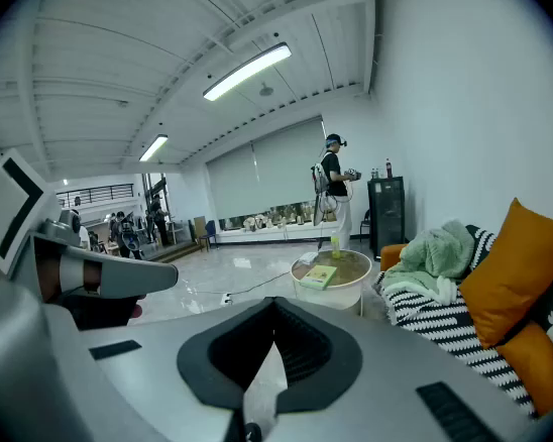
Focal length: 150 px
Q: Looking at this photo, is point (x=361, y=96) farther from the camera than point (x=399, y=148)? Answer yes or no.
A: Yes
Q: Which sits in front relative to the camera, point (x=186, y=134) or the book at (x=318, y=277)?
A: The book at (x=318, y=277)
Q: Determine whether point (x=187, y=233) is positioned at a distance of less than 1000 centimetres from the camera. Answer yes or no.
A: Yes
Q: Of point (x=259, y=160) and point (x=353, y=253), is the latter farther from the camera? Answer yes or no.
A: No
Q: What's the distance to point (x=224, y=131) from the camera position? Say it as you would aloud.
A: Three hundred thirty-five centimetres
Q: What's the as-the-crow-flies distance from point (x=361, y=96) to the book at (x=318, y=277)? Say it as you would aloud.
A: Three hundred twenty-seven centimetres
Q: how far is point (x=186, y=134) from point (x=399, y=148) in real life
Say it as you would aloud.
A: Four hundred eleven centimetres
